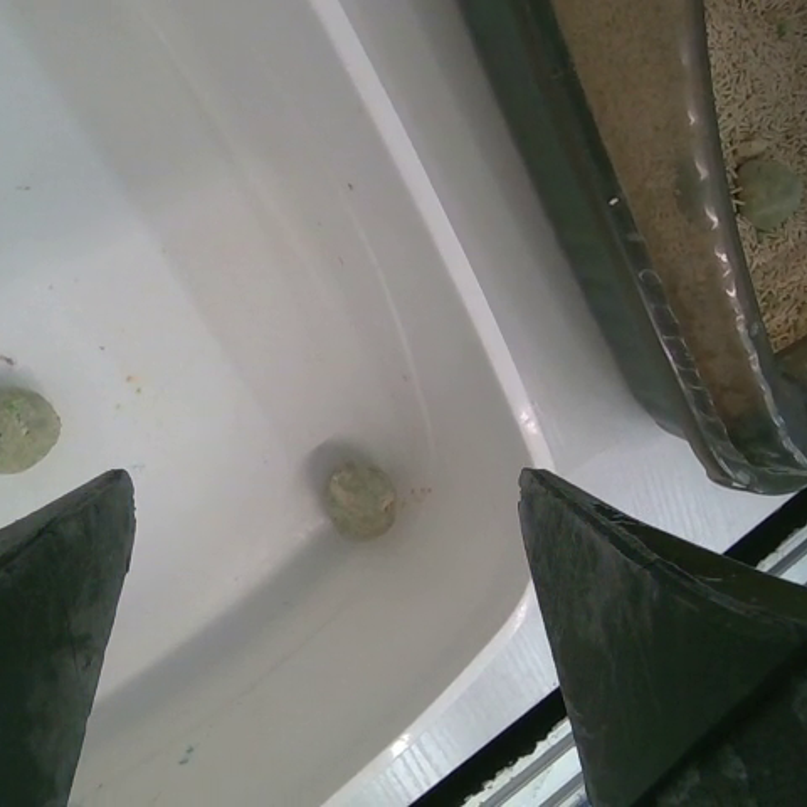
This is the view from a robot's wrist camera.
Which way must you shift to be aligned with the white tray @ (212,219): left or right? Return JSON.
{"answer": "left"}
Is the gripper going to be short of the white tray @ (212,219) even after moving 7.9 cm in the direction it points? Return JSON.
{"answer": true}
